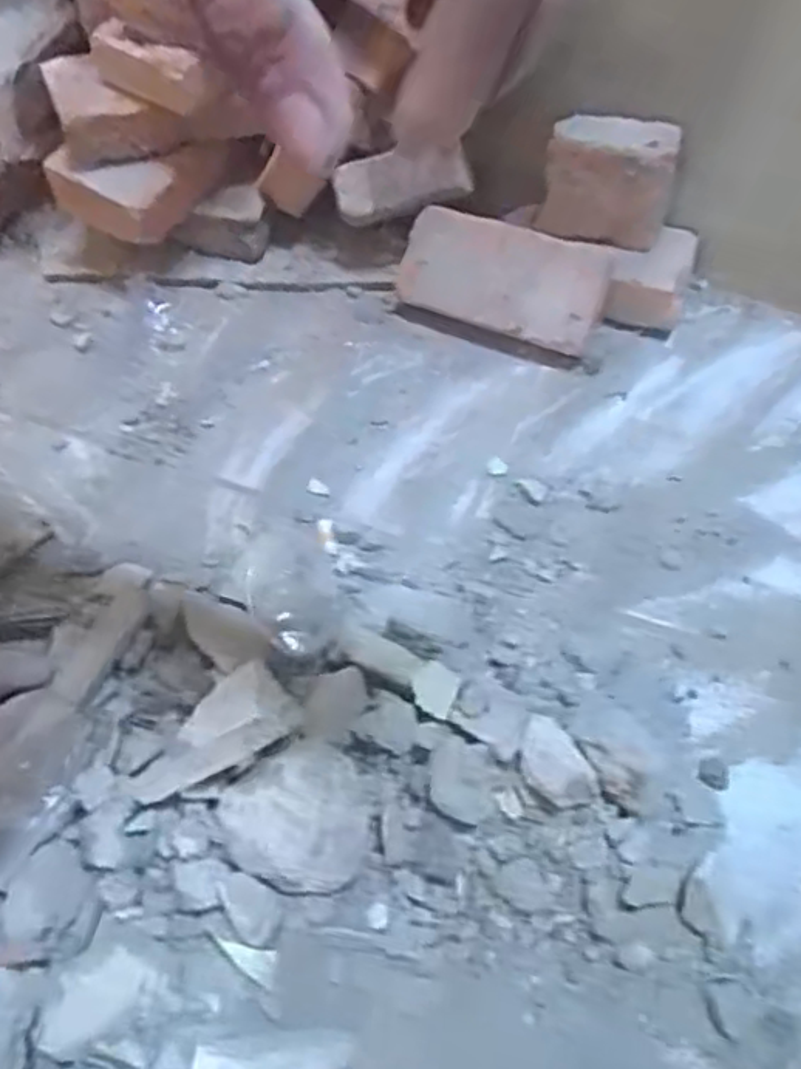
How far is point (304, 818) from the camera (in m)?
0.435
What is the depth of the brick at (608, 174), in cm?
75.6
